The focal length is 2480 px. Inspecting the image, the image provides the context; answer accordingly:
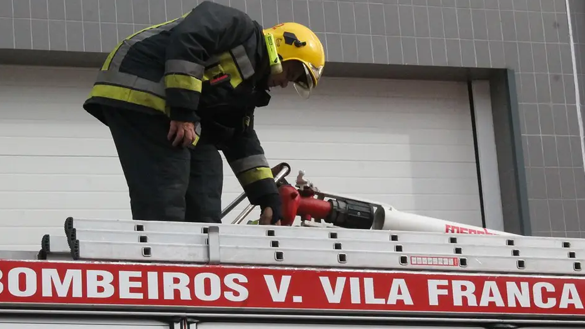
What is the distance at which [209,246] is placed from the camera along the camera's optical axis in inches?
393

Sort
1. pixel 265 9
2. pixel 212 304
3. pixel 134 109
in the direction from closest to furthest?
pixel 212 304 < pixel 134 109 < pixel 265 9

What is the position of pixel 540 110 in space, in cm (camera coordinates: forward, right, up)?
(2225, 223, 49)

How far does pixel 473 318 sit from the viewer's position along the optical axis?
10.3m

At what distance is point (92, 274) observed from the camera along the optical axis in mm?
9424

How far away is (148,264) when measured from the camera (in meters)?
9.66

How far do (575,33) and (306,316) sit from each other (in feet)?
43.7

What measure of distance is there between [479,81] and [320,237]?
1255 centimetres

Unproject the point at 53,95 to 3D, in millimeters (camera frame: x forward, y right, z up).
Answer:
(20321, -1961, 562)

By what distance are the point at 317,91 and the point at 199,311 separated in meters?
12.3

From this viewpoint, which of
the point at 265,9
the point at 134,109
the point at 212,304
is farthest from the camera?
the point at 265,9

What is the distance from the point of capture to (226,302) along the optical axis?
31.6ft

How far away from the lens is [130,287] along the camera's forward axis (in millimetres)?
9479

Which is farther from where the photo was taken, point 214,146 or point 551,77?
point 551,77

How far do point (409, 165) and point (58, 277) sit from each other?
1293 cm

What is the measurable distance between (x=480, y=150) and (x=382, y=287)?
40.8 ft

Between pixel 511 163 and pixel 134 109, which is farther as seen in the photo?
pixel 511 163

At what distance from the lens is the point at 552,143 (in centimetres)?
2219

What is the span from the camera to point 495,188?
882 inches

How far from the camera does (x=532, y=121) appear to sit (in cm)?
2216

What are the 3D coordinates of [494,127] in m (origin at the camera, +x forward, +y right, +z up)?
(22.60, 1.84, 0.34)

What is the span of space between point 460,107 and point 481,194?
0.88 m

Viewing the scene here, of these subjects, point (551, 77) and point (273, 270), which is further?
point (551, 77)
